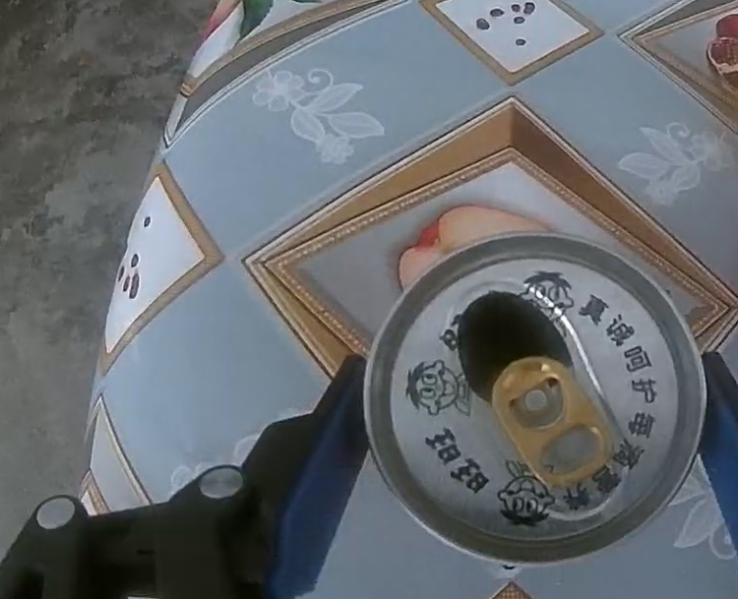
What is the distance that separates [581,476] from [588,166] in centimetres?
17.4

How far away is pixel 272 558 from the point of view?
7.2 centimetres

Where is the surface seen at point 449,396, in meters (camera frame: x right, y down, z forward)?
(0.012, 0.016, 0.096)

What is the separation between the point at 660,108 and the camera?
0.243 meters

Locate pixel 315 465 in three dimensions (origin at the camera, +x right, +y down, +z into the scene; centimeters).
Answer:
(-0.9, 2.5, 8.8)

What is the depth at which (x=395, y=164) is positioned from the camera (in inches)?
9.01

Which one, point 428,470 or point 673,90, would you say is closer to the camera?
point 428,470

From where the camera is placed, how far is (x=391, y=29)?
26.0 centimetres

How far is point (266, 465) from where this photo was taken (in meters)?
0.088

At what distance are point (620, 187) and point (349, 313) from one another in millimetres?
119

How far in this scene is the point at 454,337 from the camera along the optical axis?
0.321 feet

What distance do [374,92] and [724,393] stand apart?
19.7 cm

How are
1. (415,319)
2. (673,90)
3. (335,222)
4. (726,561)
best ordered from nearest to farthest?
1. (415,319)
2. (726,561)
3. (335,222)
4. (673,90)

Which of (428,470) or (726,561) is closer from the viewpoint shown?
(428,470)

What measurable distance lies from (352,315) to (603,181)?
0.114 meters

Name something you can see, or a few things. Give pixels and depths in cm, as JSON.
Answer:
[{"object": "red drink can", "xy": [532, 392], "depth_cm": 9.2}, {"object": "grey fruit-patterned cloth", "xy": [532, 24], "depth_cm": 26.5}]

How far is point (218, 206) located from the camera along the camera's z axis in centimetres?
22.2

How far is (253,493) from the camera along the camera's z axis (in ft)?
0.267
